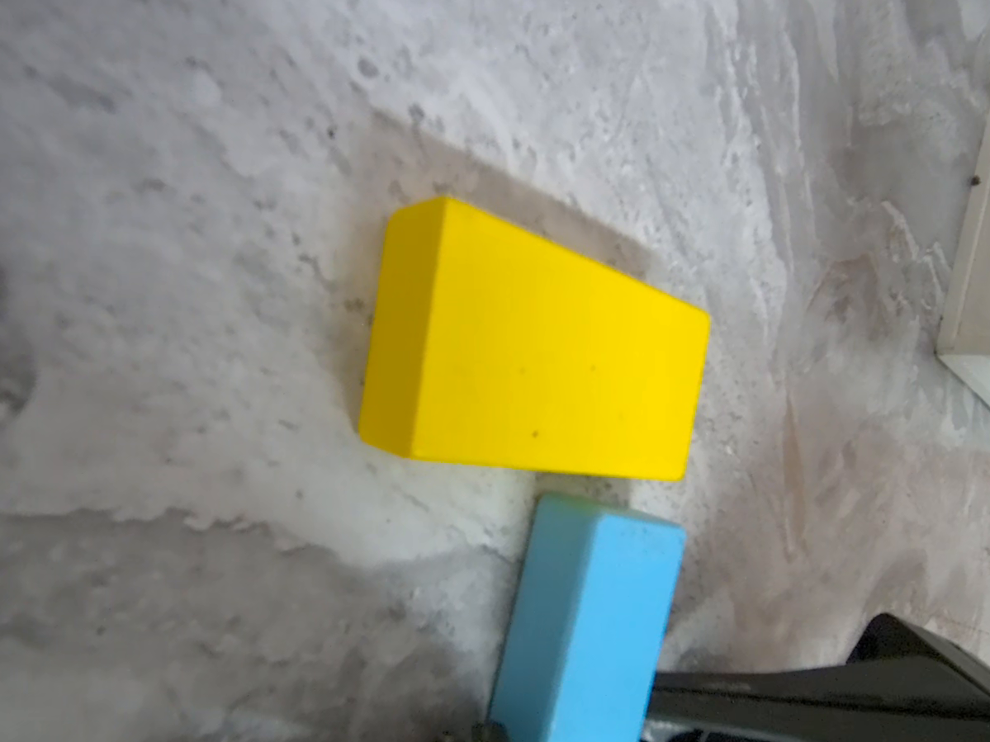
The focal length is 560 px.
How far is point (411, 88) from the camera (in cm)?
7.6
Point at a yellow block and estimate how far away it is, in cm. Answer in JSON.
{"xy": [536, 363], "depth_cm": 7.7}
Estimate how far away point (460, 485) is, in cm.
9.0
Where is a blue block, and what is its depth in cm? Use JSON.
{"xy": [602, 565], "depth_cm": 8.9}
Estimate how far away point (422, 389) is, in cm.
6.7
